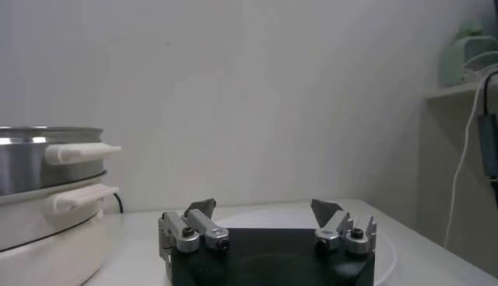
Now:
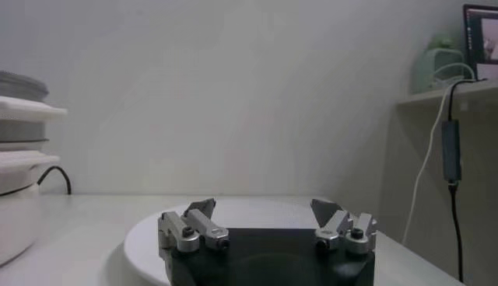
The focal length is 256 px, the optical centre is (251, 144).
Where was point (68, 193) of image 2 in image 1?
[121, 212]
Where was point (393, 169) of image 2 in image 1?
[428, 166]
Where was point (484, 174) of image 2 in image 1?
out of view
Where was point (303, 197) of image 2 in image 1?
[336, 201]
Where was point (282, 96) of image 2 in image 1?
[306, 105]
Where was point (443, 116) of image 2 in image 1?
[478, 110]
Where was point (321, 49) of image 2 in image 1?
[342, 54]
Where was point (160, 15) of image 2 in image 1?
[186, 42]
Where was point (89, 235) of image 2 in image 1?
[145, 252]
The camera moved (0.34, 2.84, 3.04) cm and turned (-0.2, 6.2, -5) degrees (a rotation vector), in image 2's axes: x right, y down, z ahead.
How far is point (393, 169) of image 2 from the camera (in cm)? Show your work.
In image 1: (428, 166)
Lens distortion: small
With the camera's turn undone = (428, 166) rotated by (0.2, -6.2, 5) degrees = (387, 177)
Disparity in y = 177 - 169 = 8 px, too small to triangulate
Depth by eye ~ 76.3 cm
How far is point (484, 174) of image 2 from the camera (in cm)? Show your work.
In image 1: out of view, so can't triangulate
Depth by eye ~ 78.0 cm
